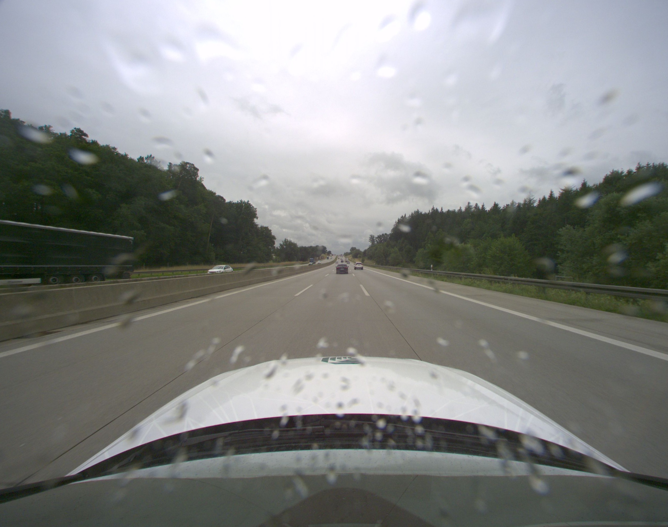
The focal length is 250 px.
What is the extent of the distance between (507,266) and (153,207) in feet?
241

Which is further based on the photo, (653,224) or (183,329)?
(653,224)

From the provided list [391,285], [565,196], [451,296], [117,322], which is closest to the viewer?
[117,322]

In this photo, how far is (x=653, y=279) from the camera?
20677mm

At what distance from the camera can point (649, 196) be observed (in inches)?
970

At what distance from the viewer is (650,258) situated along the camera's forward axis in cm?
2231

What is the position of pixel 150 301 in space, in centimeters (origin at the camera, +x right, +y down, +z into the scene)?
(-709, 149, 944)

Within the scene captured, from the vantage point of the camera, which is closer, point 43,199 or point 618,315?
point 618,315

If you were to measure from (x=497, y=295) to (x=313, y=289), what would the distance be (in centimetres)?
939

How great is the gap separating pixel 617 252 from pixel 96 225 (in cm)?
8213

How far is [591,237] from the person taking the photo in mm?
29906

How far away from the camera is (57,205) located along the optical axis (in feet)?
164

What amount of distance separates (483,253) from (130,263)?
5227 centimetres

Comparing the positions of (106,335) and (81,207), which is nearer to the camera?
(106,335)

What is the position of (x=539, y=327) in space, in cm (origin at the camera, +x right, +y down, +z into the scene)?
(463, 149, 577)

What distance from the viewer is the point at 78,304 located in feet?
22.8

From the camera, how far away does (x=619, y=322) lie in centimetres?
616

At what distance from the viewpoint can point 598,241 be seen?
25.8 m

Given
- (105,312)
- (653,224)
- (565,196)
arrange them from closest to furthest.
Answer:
(105,312) → (653,224) → (565,196)

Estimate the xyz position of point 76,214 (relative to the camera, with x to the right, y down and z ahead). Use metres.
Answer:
(-49.34, -8.88, 47.04)

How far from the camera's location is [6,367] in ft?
12.4

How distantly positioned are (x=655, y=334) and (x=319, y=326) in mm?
7044

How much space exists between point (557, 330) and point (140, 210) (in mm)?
68132
